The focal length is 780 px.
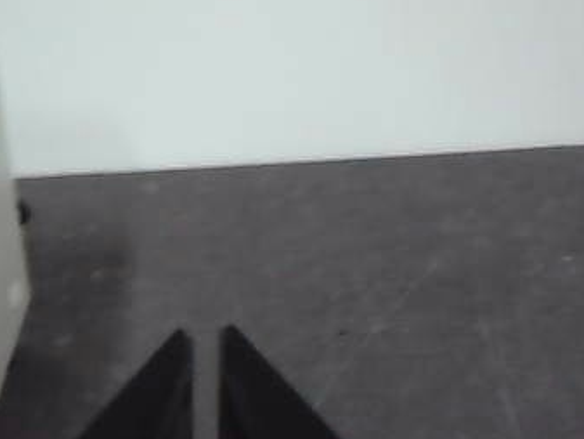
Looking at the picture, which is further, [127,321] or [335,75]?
[335,75]

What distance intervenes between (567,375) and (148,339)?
0.26 metres

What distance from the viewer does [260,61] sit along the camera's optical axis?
2.427 feet

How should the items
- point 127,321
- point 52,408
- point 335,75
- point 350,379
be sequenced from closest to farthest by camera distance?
1. point 52,408
2. point 350,379
3. point 127,321
4. point 335,75

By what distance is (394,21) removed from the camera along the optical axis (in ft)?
2.43

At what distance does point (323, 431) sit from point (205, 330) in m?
0.45

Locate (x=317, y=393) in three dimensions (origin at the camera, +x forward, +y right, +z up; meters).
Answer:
(0.483, 0.015, -0.104)

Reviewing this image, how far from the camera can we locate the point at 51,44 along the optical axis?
2.288 feet

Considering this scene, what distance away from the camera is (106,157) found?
76.2 cm

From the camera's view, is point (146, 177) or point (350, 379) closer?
point (350, 379)

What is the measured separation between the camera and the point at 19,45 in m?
0.69

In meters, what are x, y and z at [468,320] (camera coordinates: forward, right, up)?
(0.556, 0.119, -0.067)

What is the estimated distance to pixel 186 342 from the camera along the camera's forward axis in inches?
4.63

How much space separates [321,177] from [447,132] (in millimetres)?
142

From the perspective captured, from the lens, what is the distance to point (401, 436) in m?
0.45

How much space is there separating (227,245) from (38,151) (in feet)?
0.79

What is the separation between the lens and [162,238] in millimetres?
650

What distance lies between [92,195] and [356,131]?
0.27m

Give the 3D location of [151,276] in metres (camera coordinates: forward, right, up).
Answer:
(0.596, -0.108, -0.044)

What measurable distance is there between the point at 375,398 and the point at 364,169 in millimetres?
341

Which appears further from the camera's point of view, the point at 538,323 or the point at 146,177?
the point at 146,177

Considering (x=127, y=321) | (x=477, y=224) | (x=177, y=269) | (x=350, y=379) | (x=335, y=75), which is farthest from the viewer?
(x=335, y=75)

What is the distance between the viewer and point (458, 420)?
468 mm
